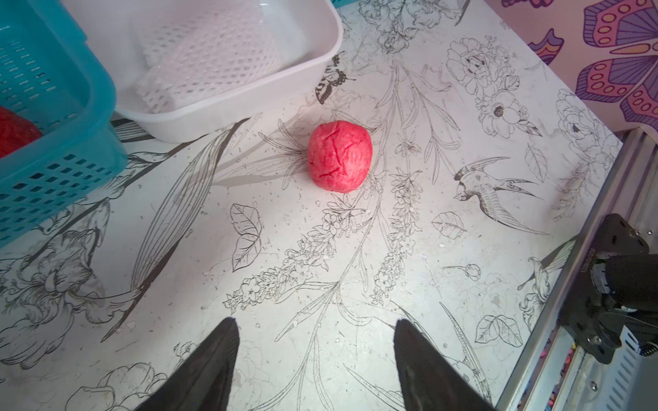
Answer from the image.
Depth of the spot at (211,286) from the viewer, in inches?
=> 8.9
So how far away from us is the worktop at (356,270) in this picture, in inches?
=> 10.2
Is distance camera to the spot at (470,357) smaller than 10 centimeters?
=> nope
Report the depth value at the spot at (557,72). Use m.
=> 0.453
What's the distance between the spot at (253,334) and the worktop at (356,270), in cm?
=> 12.2
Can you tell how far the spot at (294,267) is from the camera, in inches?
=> 9.7
